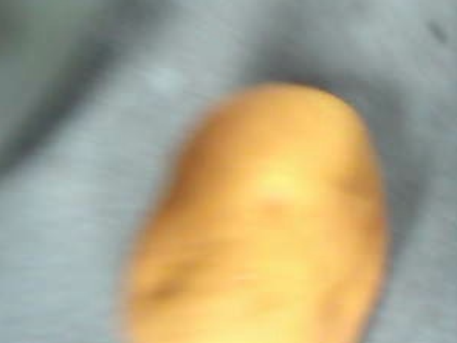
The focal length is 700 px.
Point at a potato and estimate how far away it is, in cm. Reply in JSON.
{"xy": [256, 270], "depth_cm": 16.1}
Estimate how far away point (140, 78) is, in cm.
23.4
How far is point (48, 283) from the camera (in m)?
0.225
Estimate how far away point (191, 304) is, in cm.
16.1
